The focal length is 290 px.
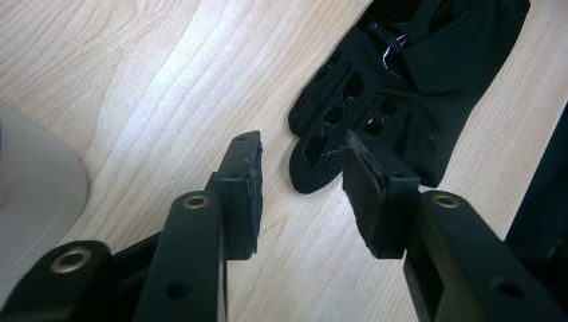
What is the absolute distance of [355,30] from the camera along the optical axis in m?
0.190

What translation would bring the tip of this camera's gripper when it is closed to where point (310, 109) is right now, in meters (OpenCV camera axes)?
(0.011, -0.026, 0.065)

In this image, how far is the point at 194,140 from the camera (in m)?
0.169

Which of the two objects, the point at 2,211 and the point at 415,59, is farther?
the point at 415,59

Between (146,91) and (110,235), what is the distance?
83 millimetres

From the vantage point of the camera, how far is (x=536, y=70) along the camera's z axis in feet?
0.723

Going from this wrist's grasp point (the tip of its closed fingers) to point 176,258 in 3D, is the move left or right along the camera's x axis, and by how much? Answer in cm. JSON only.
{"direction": "left", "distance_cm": 2.7}

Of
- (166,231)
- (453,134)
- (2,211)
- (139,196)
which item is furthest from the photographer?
(453,134)

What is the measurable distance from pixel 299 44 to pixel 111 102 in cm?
12.1

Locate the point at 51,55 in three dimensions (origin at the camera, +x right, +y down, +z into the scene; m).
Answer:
(-0.134, -0.061, 0.167)

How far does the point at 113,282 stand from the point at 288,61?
0.531 feet

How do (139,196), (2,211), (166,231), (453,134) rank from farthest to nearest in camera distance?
(453,134), (139,196), (2,211), (166,231)

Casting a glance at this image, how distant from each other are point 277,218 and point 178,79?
102 millimetres

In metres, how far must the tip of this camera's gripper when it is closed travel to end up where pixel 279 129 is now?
0.073

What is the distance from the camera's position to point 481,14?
0.205 meters

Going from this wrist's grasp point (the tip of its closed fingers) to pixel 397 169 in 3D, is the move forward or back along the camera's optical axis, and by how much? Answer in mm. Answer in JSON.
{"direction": "back", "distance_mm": 26}

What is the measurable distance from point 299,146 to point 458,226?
107 mm

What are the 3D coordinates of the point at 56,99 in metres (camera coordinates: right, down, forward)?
(-0.128, -0.034, 0.162)

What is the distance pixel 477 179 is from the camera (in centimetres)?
19.3

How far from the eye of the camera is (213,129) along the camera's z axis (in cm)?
17.2

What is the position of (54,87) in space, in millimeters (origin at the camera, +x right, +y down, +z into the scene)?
(-130, -41, 163)

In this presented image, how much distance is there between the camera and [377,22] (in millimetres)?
192

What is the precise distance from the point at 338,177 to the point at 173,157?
0.319ft

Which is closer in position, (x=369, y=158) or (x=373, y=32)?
(x=369, y=158)

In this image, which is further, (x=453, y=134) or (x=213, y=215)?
(x=453, y=134)

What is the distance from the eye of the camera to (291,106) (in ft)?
0.600

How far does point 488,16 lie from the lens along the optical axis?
0.207m
